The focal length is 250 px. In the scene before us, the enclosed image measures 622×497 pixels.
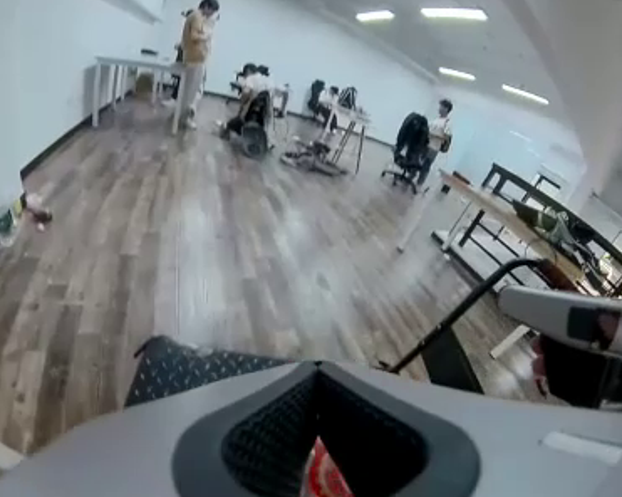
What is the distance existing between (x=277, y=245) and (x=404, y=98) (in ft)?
22.956

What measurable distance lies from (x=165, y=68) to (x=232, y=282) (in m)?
2.405

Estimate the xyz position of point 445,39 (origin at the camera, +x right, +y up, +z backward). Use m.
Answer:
(3.103, 4.801, -4.326)

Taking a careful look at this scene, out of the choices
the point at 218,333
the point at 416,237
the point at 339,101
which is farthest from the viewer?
the point at 339,101

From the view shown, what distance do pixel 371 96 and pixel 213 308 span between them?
23.151 ft

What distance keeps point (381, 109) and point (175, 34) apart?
216.60 inches

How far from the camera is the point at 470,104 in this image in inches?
216.26

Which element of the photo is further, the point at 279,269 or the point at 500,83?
the point at 500,83

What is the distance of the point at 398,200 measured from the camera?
3.193 m

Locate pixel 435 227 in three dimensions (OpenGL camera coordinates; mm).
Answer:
(1523, 250, -2892)

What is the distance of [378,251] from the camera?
1.939m

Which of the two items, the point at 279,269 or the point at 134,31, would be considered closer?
the point at 279,269

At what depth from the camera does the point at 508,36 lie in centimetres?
315.1

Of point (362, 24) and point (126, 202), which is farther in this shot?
point (362, 24)

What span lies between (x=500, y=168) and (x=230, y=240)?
245.5 centimetres

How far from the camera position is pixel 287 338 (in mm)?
1056

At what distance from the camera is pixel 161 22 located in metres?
3.651

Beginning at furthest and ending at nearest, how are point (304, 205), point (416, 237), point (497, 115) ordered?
point (497, 115) → point (416, 237) → point (304, 205)

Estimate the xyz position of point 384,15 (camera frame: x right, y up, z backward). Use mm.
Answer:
(1446, 4543, -3712)

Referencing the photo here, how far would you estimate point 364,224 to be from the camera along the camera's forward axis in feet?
7.325

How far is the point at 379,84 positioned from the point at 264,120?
5.101 m

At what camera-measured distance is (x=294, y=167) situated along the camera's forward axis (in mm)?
2846

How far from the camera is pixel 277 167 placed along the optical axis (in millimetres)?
2646
